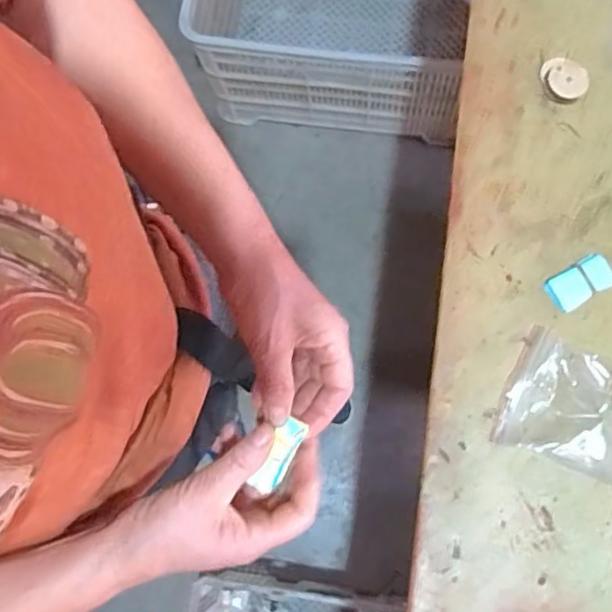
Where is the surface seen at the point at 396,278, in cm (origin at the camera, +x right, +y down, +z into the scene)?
(21.3, -6.3, 138.2)

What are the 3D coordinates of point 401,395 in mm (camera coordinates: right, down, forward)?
(213, 197, 1302)

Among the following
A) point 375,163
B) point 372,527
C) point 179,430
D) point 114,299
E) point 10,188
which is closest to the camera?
point 10,188

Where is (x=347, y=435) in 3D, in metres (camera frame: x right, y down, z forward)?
(0.095, 0.285, 1.305)

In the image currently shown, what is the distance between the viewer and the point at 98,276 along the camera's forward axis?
272 millimetres

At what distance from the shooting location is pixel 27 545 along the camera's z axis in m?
0.37

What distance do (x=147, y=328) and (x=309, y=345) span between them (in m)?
0.11

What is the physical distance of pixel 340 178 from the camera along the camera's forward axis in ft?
4.73

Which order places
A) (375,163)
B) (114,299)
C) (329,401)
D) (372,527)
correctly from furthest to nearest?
(375,163) → (372,527) → (329,401) → (114,299)

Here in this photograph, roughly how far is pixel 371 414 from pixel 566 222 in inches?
30.34

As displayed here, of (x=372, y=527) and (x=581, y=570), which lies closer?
(x=581, y=570)

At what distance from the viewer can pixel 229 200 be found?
37.3cm

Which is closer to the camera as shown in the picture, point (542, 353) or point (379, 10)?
point (542, 353)

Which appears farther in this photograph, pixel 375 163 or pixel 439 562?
pixel 375 163

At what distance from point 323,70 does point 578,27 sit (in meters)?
0.65

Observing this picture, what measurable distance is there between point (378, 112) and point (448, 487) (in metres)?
1.00

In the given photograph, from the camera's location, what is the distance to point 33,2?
345mm

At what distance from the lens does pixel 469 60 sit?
0.66 meters

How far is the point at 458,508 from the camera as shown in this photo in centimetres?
55.6

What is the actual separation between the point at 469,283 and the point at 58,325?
0.44 metres

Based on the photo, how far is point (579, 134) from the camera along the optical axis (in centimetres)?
63.1

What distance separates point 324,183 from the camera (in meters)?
1.44

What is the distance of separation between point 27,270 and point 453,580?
0.48m
